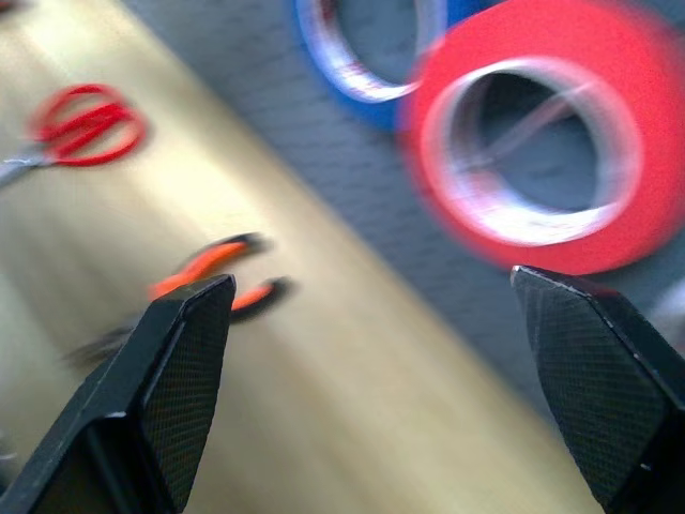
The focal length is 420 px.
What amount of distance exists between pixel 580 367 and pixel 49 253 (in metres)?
0.378

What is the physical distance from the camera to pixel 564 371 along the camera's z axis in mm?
81

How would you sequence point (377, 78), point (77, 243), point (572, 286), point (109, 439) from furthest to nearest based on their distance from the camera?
point (77, 243), point (377, 78), point (572, 286), point (109, 439)

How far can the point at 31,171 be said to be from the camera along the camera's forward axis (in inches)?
14.34

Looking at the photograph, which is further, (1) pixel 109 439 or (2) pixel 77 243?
(2) pixel 77 243

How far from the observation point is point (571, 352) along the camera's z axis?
0.078 meters

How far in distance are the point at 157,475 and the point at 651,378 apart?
0.241 ft

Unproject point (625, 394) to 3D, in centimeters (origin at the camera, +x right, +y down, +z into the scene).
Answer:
(4.5, 2.1, 6.4)

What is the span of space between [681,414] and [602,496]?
2.4 cm

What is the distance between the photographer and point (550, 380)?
87 millimetres

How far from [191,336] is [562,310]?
0.069m

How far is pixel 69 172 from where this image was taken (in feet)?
1.210

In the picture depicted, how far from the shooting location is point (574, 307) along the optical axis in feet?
0.253

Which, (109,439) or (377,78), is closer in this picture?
(109,439)

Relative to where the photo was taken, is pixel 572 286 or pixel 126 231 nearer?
pixel 572 286

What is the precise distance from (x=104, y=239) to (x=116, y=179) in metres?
0.060

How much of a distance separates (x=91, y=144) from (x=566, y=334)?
0.425m

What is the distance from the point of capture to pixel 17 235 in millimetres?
338

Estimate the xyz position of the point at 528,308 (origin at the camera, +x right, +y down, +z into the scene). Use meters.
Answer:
(0.044, 0.012, 0.096)

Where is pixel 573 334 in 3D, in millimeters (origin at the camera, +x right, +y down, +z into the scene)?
(44, 15, 78)

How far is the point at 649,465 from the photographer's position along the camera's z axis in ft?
0.199

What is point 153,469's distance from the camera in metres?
0.061

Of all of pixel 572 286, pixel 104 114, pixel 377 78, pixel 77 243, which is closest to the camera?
pixel 572 286
